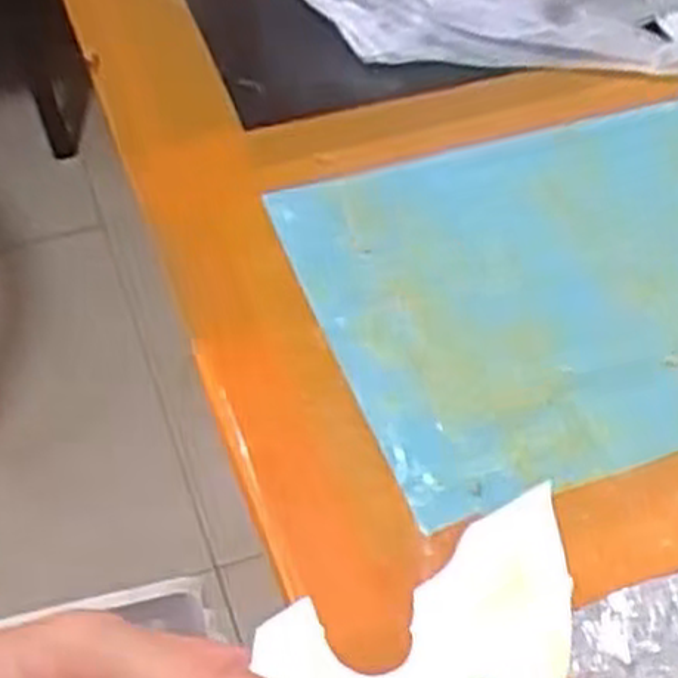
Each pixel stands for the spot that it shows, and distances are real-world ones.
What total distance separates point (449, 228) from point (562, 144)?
7.3cm

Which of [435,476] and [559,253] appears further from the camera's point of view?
[559,253]

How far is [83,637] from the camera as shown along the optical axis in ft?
0.73

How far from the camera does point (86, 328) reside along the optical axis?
1.72m

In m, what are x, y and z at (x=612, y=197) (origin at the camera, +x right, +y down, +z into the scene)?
(0.112, -0.056, 0.467)

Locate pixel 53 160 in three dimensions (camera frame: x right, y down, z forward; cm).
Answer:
(-39.4, -24.0, 167.7)

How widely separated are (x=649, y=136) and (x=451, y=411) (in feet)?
0.59

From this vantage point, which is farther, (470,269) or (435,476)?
(470,269)

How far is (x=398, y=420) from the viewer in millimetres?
387

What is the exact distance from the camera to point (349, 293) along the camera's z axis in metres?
0.43

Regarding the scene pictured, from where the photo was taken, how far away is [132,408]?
177.2cm

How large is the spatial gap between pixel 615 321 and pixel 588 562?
113 mm

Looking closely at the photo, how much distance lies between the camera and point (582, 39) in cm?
53.4

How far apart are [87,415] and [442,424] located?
1468mm

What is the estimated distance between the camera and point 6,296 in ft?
5.29

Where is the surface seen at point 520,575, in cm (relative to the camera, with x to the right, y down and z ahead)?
(4.0, 5.2, 24.1)

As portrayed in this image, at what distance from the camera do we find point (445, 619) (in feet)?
0.79

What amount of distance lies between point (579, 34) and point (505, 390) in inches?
8.53

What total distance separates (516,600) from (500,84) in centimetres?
33.5

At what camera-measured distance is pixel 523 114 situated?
1.668 feet
